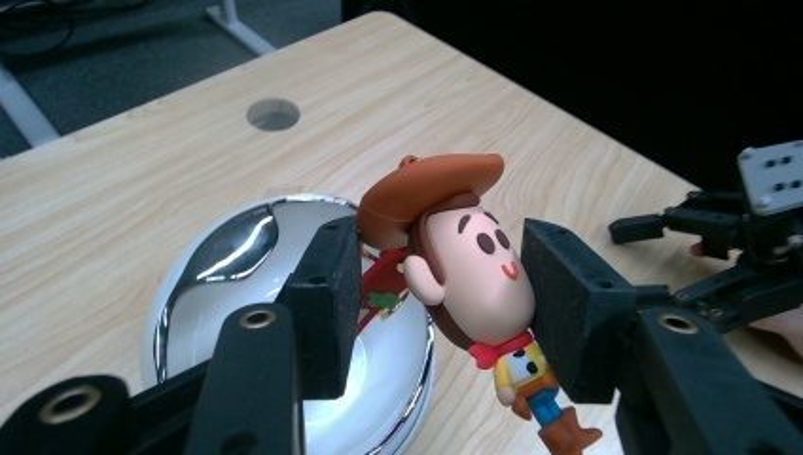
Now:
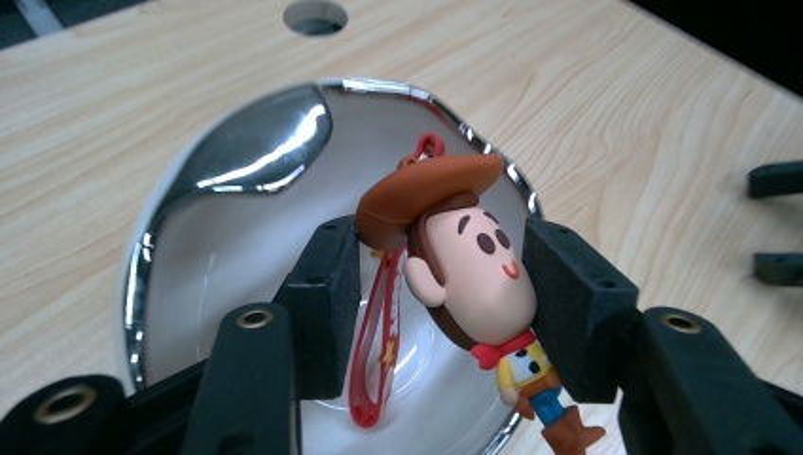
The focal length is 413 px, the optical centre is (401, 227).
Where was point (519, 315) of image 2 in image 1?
moved
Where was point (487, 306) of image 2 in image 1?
moved
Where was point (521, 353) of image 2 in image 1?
on the gripper
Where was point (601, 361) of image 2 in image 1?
on the gripper
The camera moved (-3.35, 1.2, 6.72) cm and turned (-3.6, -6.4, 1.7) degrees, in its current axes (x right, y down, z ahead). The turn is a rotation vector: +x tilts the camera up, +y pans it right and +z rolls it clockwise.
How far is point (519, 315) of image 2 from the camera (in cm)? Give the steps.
In image 1: it moved, so can't triangulate
Estimated depth ≈ 9.1 cm
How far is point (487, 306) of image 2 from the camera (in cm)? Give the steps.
In image 1: it moved, so can't triangulate
Estimated depth ≈ 9.1 cm
